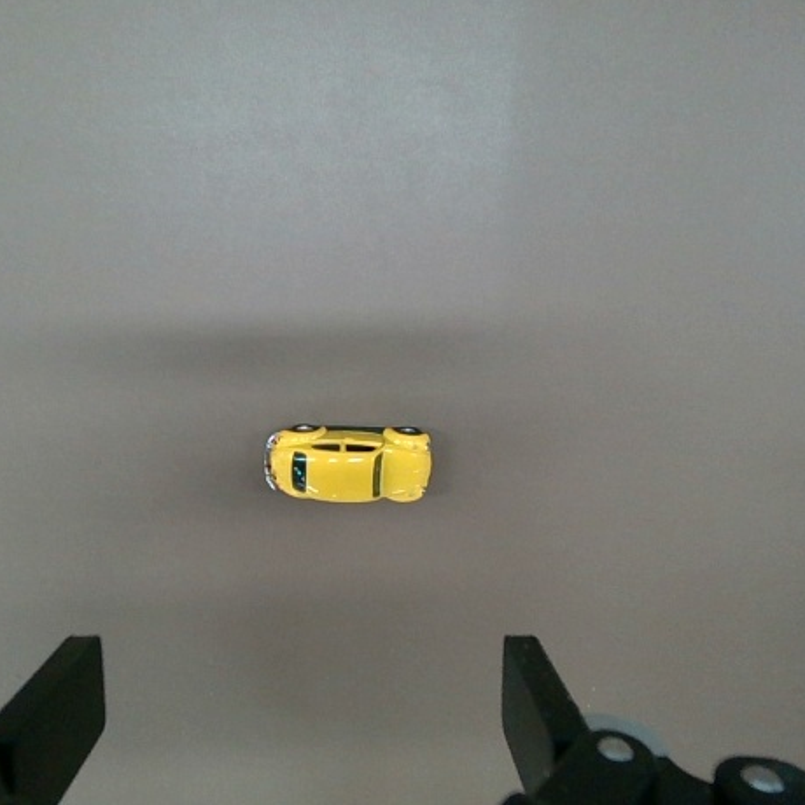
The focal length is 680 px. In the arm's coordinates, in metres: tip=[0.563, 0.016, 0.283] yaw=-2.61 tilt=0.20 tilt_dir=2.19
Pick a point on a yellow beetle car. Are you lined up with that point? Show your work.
Yellow beetle car: at (314, 462)
Where the gripper would land: (323, 363)
Offset right in the picture ≈ -0.007 m
Offset up in the picture ≈ -0.055 m
Picture right, in the arm's axes = (cos(yaw), sin(yaw)) = (cos(-2.61), sin(-2.61)) = (-0.862, -0.507)
Picture up, in the arm's axes = (-sin(yaw), cos(yaw)) = (0.507, -0.862)
Move = offset right · picture right + offset up · picture up = -0.007 · (-0.862, -0.507) + (-0.055) · (0.507, -0.862) = (-0.022, 0.051) m
Goal = tip + move = (0.563, 0.016) + (-0.022, 0.051) = (0.541, 0.067) m
Distance to move = √((-0.022)² + 0.051²) = 0.056 m
Lined up (within 0.02 m)? 0.056 ≥ 0.02, so no
